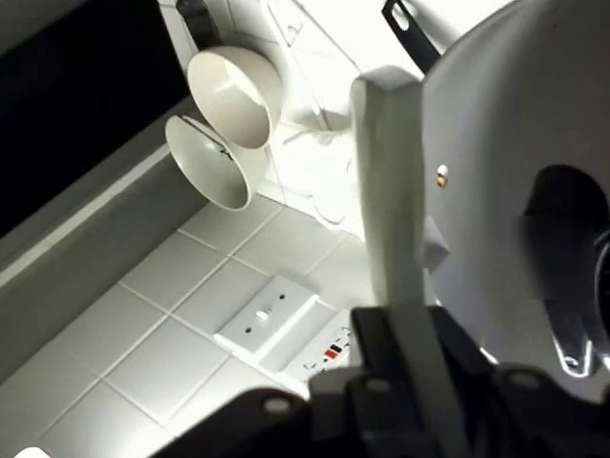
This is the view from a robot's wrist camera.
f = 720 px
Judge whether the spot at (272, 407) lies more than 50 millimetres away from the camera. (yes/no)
yes

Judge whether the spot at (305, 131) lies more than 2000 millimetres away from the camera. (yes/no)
no

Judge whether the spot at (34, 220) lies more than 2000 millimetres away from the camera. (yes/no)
no

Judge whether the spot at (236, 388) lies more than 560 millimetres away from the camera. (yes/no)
yes

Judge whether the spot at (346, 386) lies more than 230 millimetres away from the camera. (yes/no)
no

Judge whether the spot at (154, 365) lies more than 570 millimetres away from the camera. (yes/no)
yes

